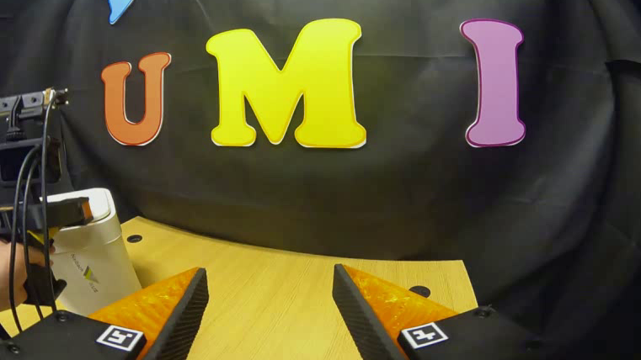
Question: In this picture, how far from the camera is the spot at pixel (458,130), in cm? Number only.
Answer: 49

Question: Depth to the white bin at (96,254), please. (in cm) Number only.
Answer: 31

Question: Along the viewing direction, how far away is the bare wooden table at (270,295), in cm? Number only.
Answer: 56

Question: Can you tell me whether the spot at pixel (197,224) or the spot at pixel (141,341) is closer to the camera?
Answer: spot at pixel (141,341)

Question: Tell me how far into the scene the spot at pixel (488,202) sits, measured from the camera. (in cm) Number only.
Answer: 56

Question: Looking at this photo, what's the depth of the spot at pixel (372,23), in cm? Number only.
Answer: 46

